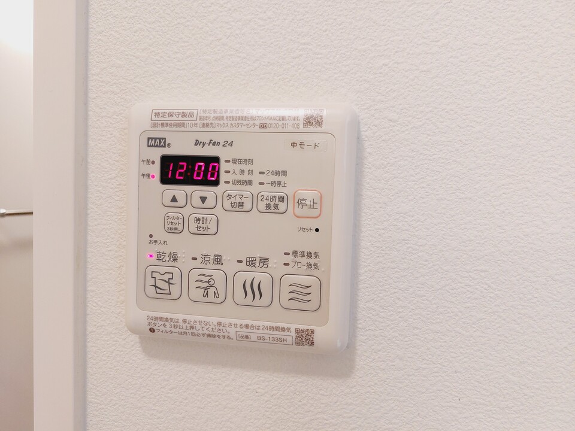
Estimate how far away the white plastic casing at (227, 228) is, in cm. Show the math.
Edges: (240, 104), (240, 343)
Actual size ≈ 12.1 cm
Size in the image = 343 − 104 = 239 px
Focal length ≈ 400 px
Distance from the camera = focal length × actual size / size in the image = 400 × 12.1 / 239 = 20.3 cm
